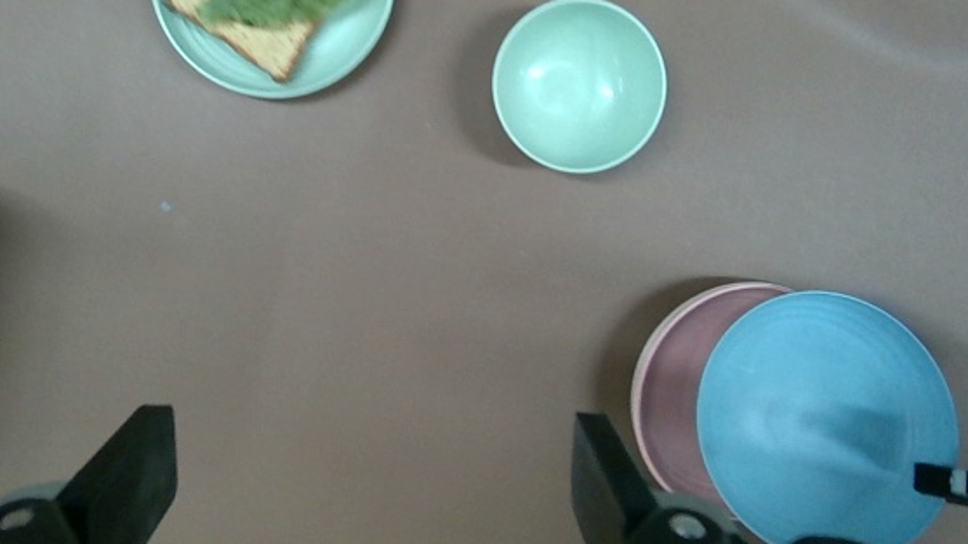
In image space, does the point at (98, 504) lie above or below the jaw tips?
Below.
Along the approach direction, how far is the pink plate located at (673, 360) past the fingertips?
376 millimeters.
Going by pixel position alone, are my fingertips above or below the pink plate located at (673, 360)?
Below.
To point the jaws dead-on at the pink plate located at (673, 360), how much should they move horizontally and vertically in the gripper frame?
Right: 219 millimeters and down: 107 millimeters.
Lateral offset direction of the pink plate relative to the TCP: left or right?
Right.
